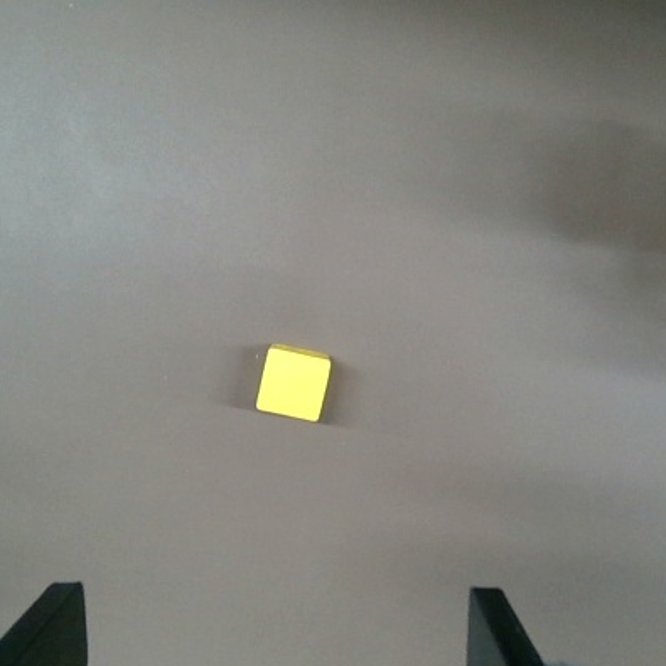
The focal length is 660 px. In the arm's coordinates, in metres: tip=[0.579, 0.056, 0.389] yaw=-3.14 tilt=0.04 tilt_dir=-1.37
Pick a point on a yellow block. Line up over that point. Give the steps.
Yellow block: pixel (294, 385)
Spot straight below the gripper: (311, 407)
Offset right in the image ≈ -0.013 m
Offset up in the image ≈ 0.019 m
Image right, in the arm's axes = (cos(yaw), sin(yaw)) = (cos(-3.14), sin(-3.14)) = (-1.000, -0.002)
Image up, in the arm's axes = (-sin(yaw), cos(yaw)) = (0.002, -1.000)
Move = offset right · image right + offset up · image up = -0.013 · (-1.000, -0.002) + 0.019 · (0.002, -1.000) = (0.013, -0.019) m
New position = tip + move = (0.579, 0.056) + (0.013, -0.019) = (0.592, 0.037) m
Length of the move = √(0.013² + (-0.019)²) = 0.023 m
Already lined up (within 0.02 m)? 0.023 ≥ 0.02, so no
